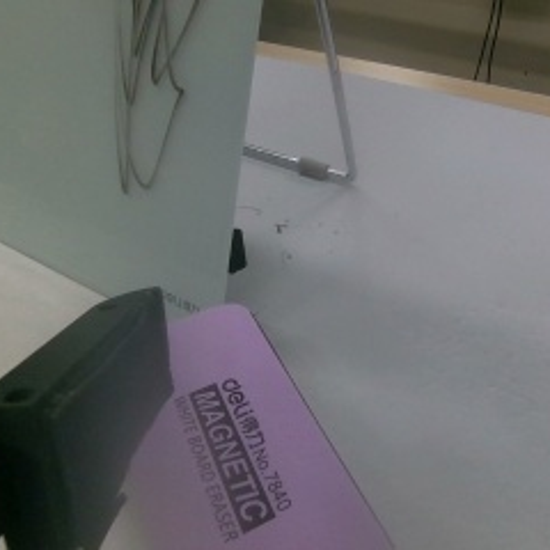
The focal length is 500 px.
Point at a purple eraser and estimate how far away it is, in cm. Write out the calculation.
Position in the image: (239, 484)
Edge pixels: (139, 522), (312, 415)
Size in the image = sqrt((312 - 139)^2 + (522 - 415)^2) = 203 px
Physical size ≈ 5.0 cm
Distance from the camera = focal length * physical size / size in the image = 500 * 5.0 / 203 = 12.3 cm
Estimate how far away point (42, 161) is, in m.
0.220
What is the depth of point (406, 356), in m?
0.197
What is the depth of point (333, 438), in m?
0.168
